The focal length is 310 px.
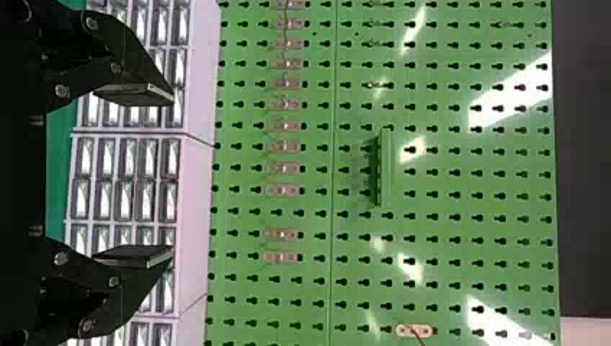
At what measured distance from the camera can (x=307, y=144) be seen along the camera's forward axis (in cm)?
71.3

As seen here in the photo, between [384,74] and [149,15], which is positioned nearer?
[149,15]

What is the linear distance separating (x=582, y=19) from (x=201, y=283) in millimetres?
1117

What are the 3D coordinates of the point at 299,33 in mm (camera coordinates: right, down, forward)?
(-19, -336, 735)

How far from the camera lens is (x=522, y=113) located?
69.5 centimetres

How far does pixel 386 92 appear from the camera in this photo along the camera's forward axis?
2.340 ft

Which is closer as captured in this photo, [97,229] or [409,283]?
[97,229]

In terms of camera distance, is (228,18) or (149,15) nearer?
(149,15)

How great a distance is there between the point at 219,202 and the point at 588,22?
1012 millimetres

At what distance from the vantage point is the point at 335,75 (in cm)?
72.2

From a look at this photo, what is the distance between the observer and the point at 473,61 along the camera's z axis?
70.9 centimetres

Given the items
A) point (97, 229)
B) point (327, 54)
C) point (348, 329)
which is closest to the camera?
point (97, 229)

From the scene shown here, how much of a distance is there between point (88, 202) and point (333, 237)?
1.592 ft

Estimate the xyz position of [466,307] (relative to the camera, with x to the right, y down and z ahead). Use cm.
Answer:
(34.6, 28.7, 67.0)

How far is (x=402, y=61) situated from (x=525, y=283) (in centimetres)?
56.1

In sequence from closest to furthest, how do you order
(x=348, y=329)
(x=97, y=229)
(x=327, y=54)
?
(x=97, y=229) < (x=348, y=329) < (x=327, y=54)

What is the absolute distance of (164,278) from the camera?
0.56 metres

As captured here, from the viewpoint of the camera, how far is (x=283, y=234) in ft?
2.30

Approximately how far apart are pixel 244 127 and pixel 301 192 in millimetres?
201

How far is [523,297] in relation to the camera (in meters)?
0.67

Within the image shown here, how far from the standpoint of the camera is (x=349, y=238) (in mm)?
693

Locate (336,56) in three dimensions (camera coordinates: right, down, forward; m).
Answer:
(0.069, -0.278, 0.726)

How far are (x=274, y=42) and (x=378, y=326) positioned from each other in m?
0.69
